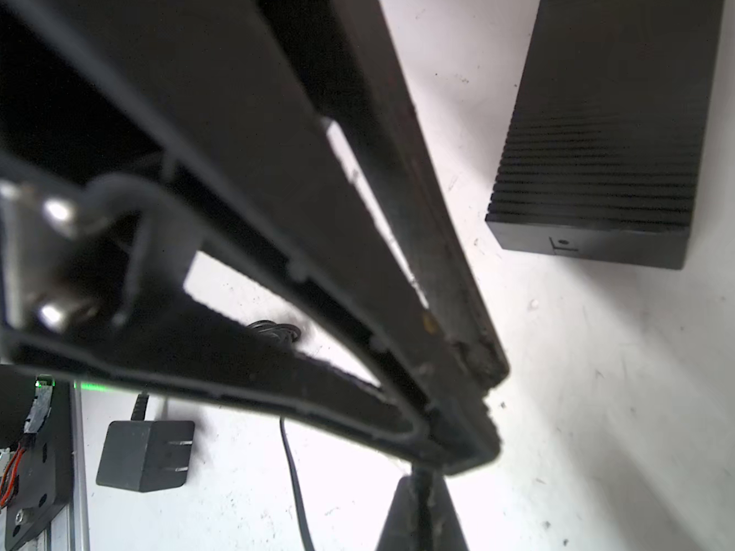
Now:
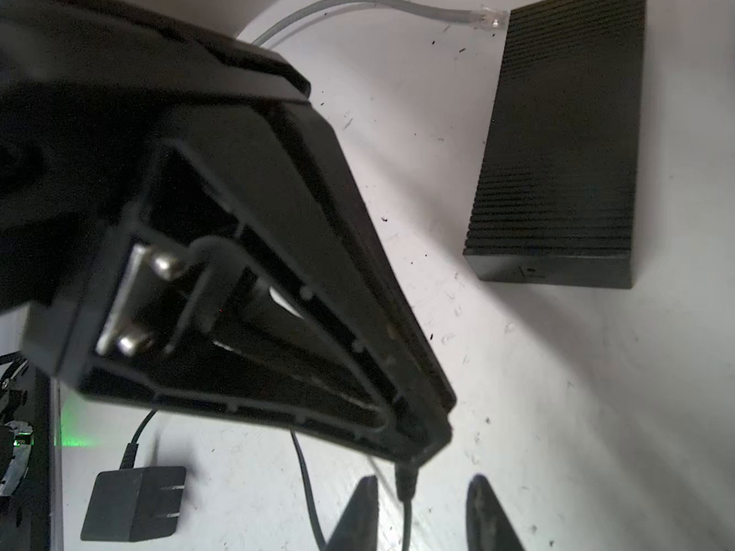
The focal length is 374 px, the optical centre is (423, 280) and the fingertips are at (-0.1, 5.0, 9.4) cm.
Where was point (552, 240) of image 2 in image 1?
[593, 208]
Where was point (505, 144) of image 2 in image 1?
[543, 89]
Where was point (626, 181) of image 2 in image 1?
[692, 140]
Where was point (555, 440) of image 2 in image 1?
[578, 434]
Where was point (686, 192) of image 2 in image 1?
out of view
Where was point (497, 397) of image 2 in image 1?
[514, 381]
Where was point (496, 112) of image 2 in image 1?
[532, 48]
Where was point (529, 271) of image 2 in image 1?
[561, 243]
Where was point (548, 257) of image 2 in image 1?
[586, 228]
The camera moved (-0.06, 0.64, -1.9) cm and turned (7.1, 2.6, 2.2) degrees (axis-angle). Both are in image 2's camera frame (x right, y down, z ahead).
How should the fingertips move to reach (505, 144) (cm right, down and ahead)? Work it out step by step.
Same point in image 1: (543, 89)
Lens distortion: small
Without the rotation = (543, 89) rotated by (-7.1, -2.6, -2.2) degrees = (513, 142)
Parallax in x = 513 - 505 = 8 px, too small to triangulate
Depth ≈ 17.6 cm
Right of the camera ≈ 3.9 cm
Down from the camera ≈ -6.0 cm
Offset = (right, down, depth) - fingertips = (3.9, -6.0, 17.6) - (-0.1, 5.0, 9.4) = (4.0, -11.0, 8.2) cm
Would closing now pinch that exact spot? no
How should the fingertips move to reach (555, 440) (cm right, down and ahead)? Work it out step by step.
Same point in image 1: (578, 434)
Lens distortion: small
Without the rotation = (578, 434) rotated by (-7.1, -2.6, -2.2) degrees = (574, 482)
Parallax in y = 482 - 440 = 42 px
Pixels from centre = 482 - 280 = 202 px
Depth = (focal length · move down - pixels from centre · move ahead) / parallax = (374 · 0.64 - 202 · (-1.9)) / 42 = (239.36 - (-383.8)) / 42 = 623.16 / 42 = 14.8 cm
Right of the camera ≈ 5.2 cm
Down from the camera ≈ 5.9 cm
Offset = (right, down, depth) - fingertips = (5.2, 5.9, 14.8) - (-0.1, 5.0, 9.4) = (5.3, 0.9, 5.4) cm
Would closing now pinch that exact spot? no
